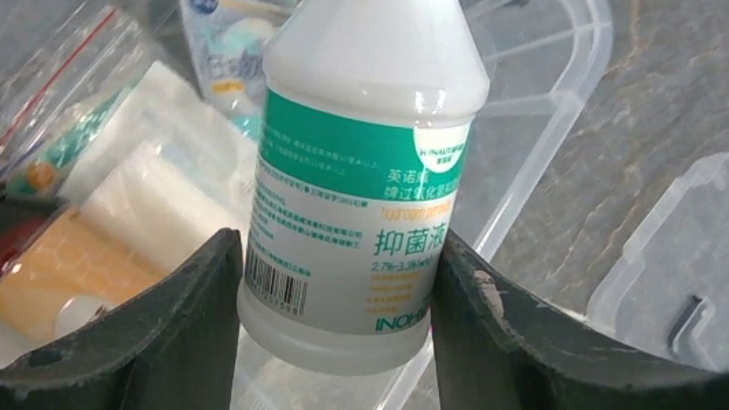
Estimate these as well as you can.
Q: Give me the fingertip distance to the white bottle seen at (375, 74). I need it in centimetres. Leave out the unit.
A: 6.0
